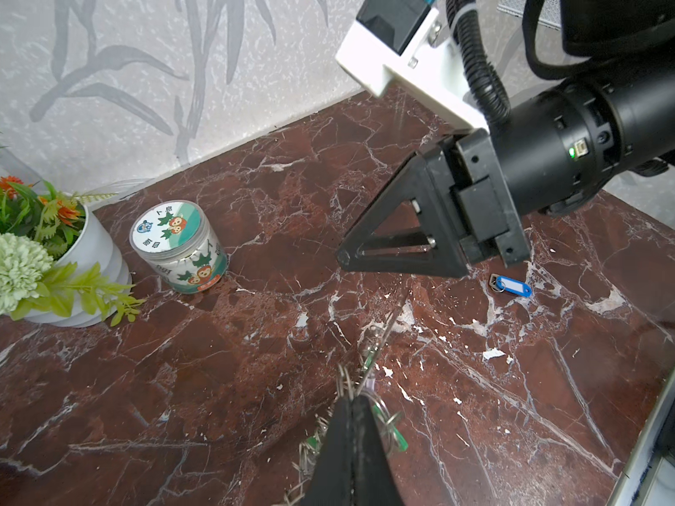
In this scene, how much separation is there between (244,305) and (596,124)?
382 mm

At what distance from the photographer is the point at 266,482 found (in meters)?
0.29

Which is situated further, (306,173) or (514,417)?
(306,173)

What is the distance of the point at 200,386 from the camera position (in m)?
0.34

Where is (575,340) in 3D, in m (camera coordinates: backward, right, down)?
(-0.349, 0.307, 0.105)

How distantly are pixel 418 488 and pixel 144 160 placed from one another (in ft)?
2.05

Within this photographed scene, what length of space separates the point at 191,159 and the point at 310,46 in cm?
32.9

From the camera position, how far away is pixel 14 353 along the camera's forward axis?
366 mm

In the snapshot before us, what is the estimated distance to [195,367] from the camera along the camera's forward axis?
0.35 m

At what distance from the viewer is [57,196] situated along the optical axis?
0.32 meters

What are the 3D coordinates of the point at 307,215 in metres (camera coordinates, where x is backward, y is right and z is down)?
(-0.476, -0.048, -0.058)

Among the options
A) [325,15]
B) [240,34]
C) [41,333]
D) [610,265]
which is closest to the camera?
[41,333]

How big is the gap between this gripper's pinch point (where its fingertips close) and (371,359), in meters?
0.26

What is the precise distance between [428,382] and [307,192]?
0.34m

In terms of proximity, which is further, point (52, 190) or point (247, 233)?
point (247, 233)

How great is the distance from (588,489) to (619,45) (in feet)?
1.20

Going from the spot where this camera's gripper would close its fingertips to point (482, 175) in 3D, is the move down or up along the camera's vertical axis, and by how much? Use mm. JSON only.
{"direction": "up", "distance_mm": 84}

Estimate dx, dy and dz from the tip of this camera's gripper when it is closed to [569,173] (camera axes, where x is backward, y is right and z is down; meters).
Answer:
(-0.044, 0.114, -0.088)

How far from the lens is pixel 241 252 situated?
44.0cm

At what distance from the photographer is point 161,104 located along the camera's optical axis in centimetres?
50.3

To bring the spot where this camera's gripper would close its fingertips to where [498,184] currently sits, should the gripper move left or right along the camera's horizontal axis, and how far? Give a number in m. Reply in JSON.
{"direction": "right", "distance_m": 0.070}

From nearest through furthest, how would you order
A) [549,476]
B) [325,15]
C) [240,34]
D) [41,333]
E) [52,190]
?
[549,476] < [52,190] < [41,333] < [240,34] < [325,15]

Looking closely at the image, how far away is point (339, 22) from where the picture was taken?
608 millimetres

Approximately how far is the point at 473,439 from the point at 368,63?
1.121 feet

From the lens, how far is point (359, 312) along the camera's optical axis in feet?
1.24

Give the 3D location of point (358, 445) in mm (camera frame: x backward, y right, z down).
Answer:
(-72, 6, 45)

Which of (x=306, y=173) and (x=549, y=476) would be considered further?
(x=306, y=173)
